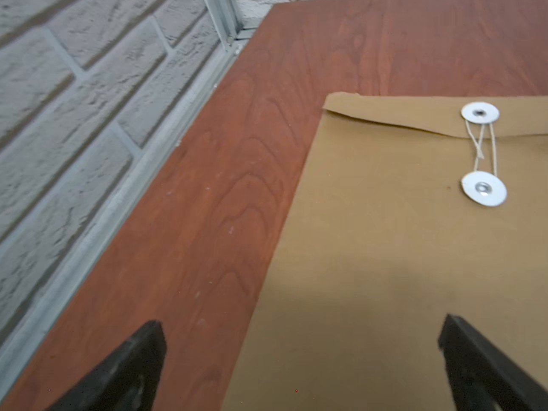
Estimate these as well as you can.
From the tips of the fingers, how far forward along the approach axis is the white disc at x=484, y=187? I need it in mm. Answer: In the gripper's forward direction, the gap from the tips to the white disc at x=484, y=187 measures 89 mm.
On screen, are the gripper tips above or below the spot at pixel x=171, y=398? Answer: The gripper tips appear above the spot at pixel x=171, y=398 in the image.
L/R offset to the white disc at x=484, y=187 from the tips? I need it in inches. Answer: Lining my fingers up with the white disc at x=484, y=187 takes a sideways move of 4.3 in to the right.
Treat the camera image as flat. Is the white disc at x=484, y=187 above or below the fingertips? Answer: In the camera image, the white disc at x=484, y=187 is above the fingertips.
